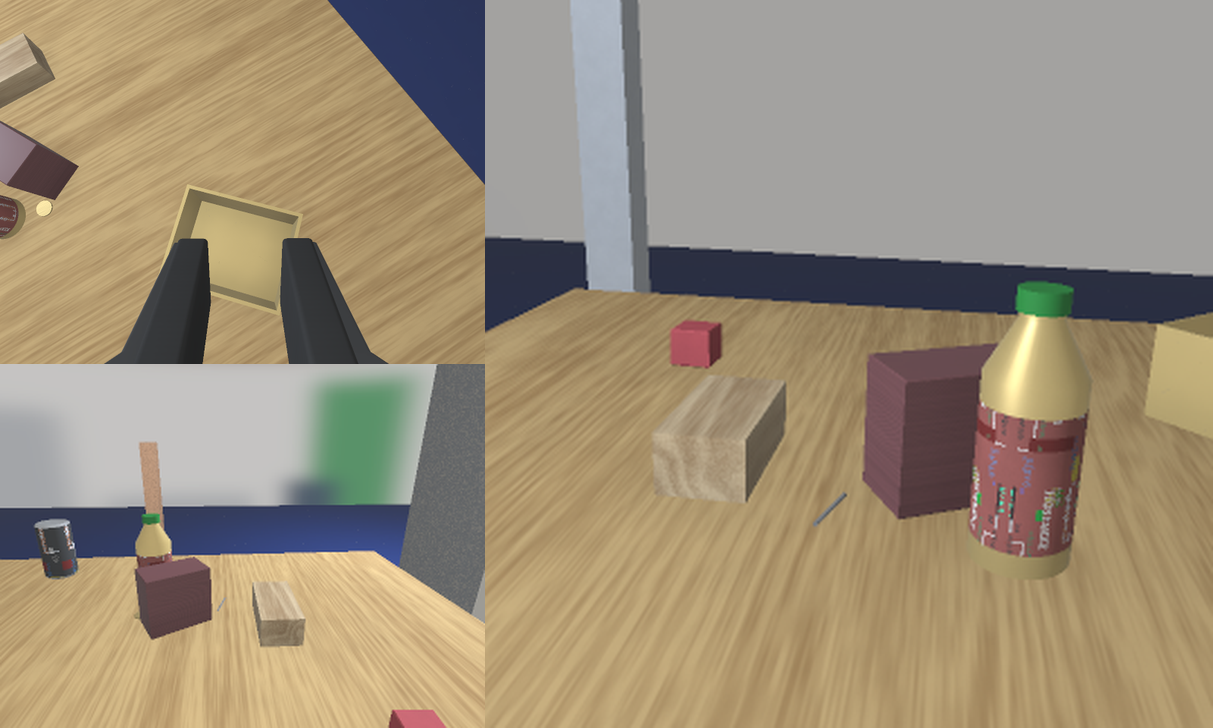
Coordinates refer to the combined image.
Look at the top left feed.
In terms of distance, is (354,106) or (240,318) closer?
(240,318)

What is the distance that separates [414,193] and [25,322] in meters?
0.567

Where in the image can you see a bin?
(238,244)

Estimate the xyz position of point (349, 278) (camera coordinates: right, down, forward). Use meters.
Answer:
(0.142, 0.129, 0.436)

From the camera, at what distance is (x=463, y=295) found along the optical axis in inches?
16.60

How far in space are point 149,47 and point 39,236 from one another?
0.343m

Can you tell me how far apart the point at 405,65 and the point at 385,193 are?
38.43 inches

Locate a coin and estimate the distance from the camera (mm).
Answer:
[44,207], 486 mm

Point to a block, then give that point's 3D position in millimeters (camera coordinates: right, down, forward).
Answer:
(32, 164), at (-269, -22, 417)

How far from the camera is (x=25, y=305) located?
455mm

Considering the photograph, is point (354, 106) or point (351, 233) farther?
point (354, 106)

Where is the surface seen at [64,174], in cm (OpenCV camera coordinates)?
(-26.2, -1.1, 47.9)

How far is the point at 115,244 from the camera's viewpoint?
0.468m

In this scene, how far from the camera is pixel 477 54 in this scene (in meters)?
1.213

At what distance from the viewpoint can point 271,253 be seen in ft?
1.468

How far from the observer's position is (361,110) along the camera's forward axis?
493mm

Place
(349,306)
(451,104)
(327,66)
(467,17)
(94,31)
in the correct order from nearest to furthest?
(349,306)
(327,66)
(94,31)
(451,104)
(467,17)

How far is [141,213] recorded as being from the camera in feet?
1.563

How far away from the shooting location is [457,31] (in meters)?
1.241

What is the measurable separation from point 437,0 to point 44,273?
1.572 metres
